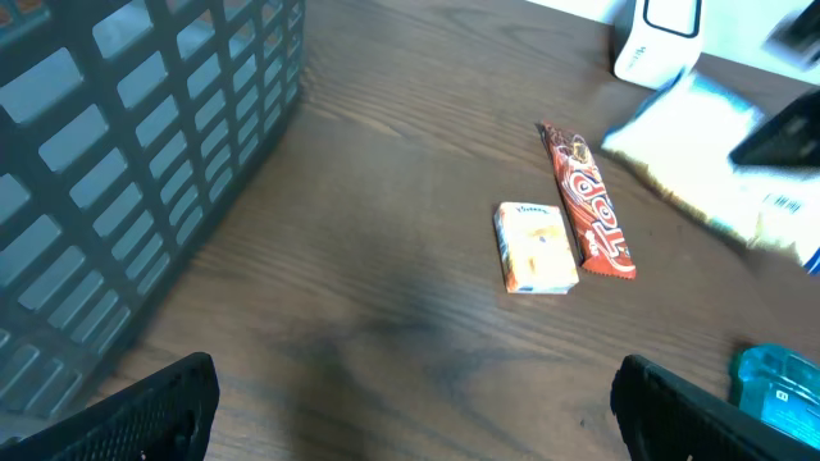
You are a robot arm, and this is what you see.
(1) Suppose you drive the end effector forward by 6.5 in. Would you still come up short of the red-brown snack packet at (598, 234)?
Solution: Yes
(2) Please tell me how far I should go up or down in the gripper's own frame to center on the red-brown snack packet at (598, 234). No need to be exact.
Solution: 9 cm down
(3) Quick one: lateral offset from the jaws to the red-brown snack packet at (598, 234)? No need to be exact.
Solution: 16 cm right
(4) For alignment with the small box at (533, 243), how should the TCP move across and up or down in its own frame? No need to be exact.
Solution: 10 cm right, 8 cm down
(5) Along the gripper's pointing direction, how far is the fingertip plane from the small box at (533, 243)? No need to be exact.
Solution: 23 cm
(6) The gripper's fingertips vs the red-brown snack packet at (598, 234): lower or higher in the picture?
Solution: Lower
